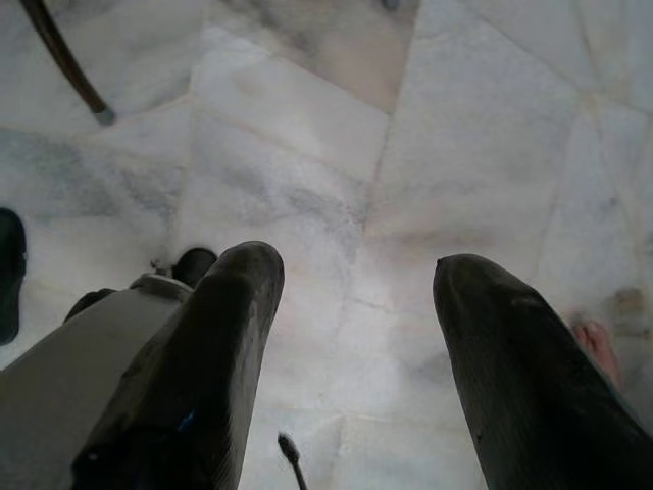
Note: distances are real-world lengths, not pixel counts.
Prompt: Straight-line distance, the point at <218, 51> to the point at <359, 313>? Reply in plain English.
Response: Just about 45.5 centimeters.

Prompt: Straight-line distance, the point at <503, 290> to the point at <436, 378>? Reply in plain English.
Response: Just about 69.0 centimeters.

Prompt: Straight-line distance, the point at <0, 275> to the point at <464, 78>? Reply in plain English.
Response: Just about 75.1 centimeters.

Prompt: Say the depth of the point at <0, 275>. Reply in plain English.
Response: About 56.6 centimeters.

Prompt: What's the distance to the point at <218, 51> from the camera position? Reply in plain English.
Response: 60.7 centimeters, roughly.

